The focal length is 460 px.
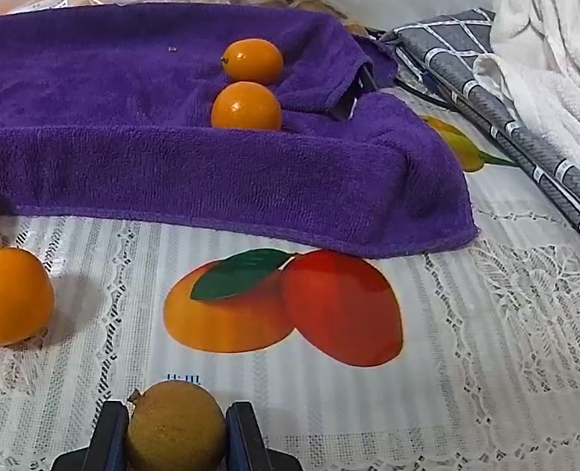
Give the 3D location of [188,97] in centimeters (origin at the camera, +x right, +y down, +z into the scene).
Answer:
(-5.3, -7.8, 24.4)

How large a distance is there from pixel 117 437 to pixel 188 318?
6.1 centimetres

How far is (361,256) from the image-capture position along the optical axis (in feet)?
0.592

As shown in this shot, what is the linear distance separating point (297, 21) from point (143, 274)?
24.1cm

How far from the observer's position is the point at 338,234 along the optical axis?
7.07 inches

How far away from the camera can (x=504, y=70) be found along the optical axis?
26.0cm

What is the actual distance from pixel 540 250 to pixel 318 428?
0.154 meters

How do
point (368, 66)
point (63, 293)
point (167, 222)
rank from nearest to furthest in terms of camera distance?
1. point (63, 293)
2. point (167, 222)
3. point (368, 66)

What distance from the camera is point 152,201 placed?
17.5 cm

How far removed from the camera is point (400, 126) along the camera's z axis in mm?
187

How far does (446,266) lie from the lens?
0.187 m

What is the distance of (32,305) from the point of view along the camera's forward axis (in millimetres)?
121

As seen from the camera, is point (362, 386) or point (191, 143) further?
point (191, 143)

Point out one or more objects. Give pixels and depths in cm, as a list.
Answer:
- brownish fruit (176, 444): 9.2 cm
- purple towel (108, 149): 16.2 cm
- tablecloth (504, 403): 14.2 cm

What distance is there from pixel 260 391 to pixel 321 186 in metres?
0.080

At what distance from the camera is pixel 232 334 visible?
0.477ft

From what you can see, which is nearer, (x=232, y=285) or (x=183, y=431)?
(x=183, y=431)

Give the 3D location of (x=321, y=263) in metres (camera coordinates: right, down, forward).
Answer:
(0.012, 0.010, 0.176)
